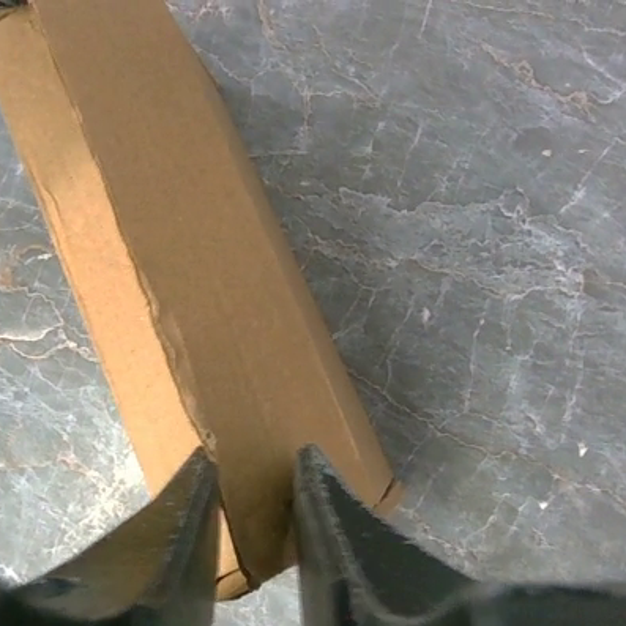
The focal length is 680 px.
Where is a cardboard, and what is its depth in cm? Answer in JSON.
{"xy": [199, 308], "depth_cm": 16.3}
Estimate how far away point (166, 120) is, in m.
0.180
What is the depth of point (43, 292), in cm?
29.4
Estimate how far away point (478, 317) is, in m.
0.252
